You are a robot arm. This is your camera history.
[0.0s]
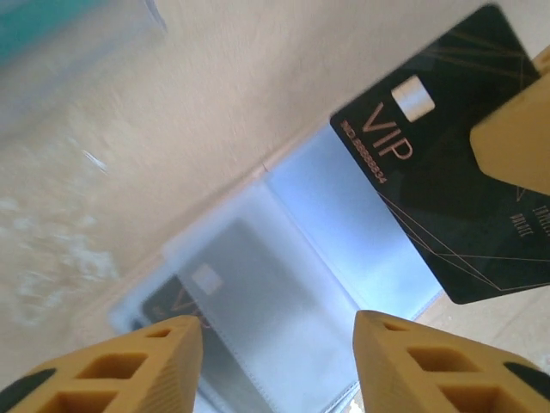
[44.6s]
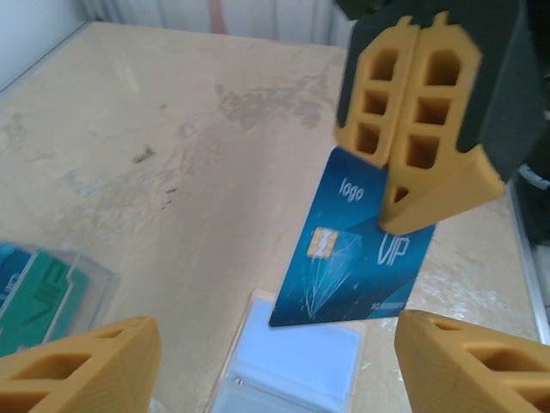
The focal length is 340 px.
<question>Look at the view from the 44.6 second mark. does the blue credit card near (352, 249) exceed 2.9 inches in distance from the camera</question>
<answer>Yes.</answer>
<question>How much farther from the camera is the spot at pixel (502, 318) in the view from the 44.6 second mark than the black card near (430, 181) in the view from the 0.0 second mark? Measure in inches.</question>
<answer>7.3</answer>
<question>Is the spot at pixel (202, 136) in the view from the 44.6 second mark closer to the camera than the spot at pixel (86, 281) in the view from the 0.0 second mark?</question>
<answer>No.</answer>
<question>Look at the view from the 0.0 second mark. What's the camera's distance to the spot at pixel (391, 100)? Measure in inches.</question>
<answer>4.1</answer>
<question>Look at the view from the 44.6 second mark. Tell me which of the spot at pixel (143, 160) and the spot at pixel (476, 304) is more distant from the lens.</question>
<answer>spot at pixel (143, 160)</answer>
